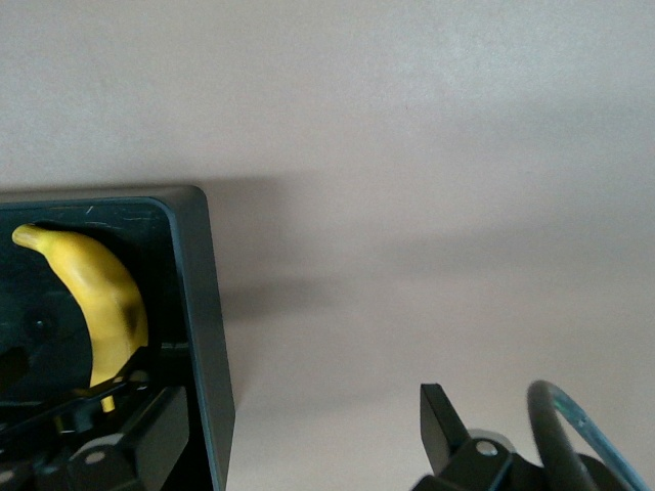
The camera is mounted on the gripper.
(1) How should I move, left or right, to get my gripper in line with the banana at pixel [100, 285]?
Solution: left
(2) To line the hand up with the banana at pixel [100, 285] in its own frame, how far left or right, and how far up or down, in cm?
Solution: 14.6 cm to the left, 2.0 cm up
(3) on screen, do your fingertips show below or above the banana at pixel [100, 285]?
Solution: below
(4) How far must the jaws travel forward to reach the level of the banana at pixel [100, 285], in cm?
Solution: about 11.2 cm
